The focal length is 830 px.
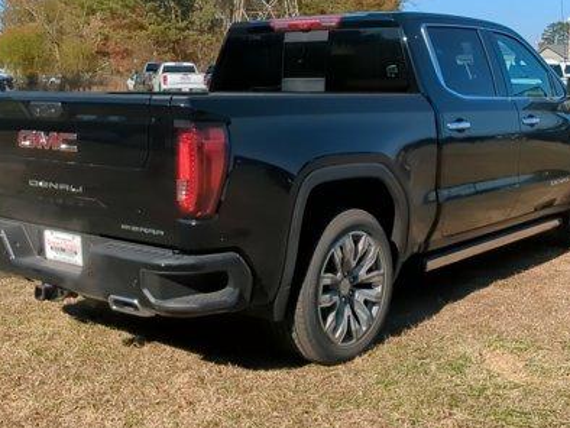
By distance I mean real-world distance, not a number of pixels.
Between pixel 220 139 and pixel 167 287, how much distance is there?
0.67m

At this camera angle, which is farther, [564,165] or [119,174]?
[564,165]

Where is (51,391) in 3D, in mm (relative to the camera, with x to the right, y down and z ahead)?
(-1086, 821, 3921)

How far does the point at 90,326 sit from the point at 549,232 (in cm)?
400

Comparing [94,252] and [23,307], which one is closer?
[94,252]

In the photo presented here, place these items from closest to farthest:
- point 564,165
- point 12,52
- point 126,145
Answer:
point 126,145 < point 564,165 < point 12,52

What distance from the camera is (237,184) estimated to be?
3.58 metres

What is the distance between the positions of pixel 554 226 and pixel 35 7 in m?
57.9

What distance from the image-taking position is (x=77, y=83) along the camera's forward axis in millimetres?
45628

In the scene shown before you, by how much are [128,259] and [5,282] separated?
2321mm

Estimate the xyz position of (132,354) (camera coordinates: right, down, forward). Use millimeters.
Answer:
(-795, 732, 4383)

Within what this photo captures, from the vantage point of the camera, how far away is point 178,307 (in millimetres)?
3562

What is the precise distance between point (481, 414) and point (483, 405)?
9cm

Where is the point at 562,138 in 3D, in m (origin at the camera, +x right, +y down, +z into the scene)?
(2.07, -0.57, 6.19)

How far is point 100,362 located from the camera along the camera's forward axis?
4.28 meters

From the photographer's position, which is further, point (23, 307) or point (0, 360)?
point (23, 307)

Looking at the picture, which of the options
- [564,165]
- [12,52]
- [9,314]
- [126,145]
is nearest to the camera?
[126,145]

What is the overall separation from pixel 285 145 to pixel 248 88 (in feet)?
6.60

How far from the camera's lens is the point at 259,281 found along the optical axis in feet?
12.3

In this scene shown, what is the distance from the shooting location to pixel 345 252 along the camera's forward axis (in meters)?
4.24

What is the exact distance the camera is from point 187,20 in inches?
2051

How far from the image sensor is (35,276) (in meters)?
4.09

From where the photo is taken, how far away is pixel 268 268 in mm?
3771
